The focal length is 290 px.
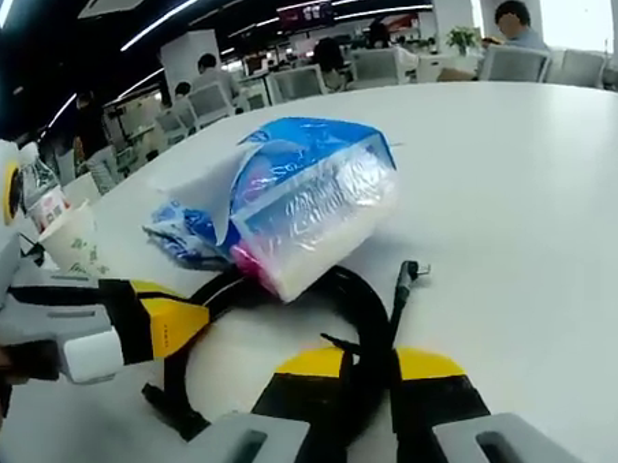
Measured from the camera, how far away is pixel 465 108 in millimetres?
462

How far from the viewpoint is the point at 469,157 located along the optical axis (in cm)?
28.1

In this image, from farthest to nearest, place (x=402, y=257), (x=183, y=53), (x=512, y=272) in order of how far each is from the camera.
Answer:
1. (x=183, y=53)
2. (x=402, y=257)
3. (x=512, y=272)

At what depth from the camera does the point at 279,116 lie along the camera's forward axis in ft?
2.454

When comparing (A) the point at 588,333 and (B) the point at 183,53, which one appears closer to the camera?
(A) the point at 588,333

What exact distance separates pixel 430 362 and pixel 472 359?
43 mm

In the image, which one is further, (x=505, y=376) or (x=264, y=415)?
(x=505, y=376)

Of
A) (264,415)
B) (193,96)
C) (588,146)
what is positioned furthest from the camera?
(193,96)

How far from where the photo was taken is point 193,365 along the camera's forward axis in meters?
0.154

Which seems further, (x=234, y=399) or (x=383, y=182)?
(x=383, y=182)

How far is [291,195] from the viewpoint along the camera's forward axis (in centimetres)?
14.5

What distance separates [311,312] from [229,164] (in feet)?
0.322

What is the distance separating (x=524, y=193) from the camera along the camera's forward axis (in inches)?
7.91

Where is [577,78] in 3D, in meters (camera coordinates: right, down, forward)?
(2.012, -1.208, 1.259)

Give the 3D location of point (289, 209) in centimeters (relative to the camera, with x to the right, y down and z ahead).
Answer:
(-1.0, -1.1, 14.3)

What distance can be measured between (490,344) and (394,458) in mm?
72

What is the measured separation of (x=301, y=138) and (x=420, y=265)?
0.357ft

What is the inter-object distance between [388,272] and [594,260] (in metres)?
0.146

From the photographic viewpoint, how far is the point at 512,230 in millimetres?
172

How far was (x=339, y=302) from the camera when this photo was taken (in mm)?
168

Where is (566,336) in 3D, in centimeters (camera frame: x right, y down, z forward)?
(12.6, 5.7, 9.6)

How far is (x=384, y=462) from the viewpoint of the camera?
8.7cm

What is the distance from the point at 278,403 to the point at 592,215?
0.842 feet
